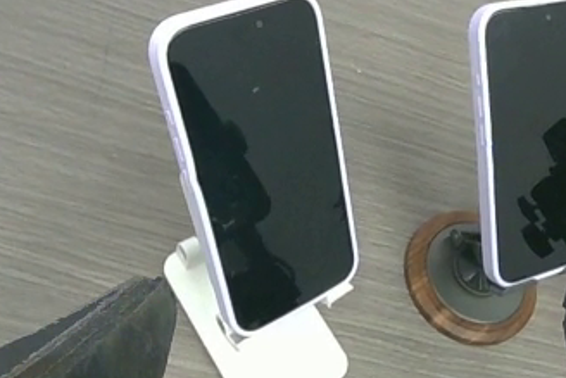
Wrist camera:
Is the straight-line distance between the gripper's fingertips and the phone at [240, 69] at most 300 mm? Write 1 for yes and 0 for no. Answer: 1
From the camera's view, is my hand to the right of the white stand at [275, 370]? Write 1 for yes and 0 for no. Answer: 1
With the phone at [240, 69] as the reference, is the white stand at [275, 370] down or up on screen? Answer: Down
